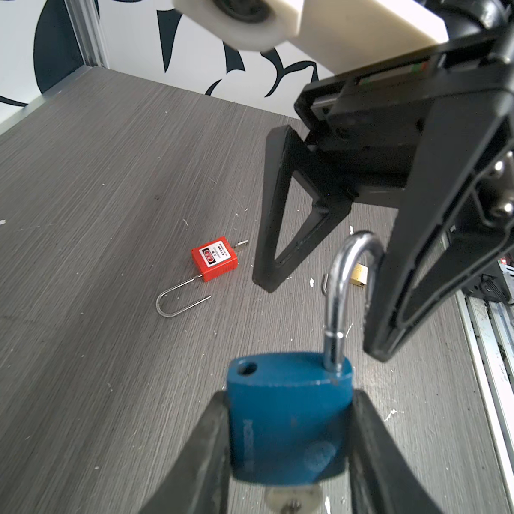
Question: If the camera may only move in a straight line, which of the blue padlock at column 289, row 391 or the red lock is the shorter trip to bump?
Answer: the blue padlock

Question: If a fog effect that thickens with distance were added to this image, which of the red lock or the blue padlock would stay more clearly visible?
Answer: the blue padlock

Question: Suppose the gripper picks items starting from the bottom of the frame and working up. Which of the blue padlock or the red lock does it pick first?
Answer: the blue padlock

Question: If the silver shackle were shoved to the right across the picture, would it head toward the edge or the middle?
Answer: the edge

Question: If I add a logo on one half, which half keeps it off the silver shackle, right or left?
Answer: left

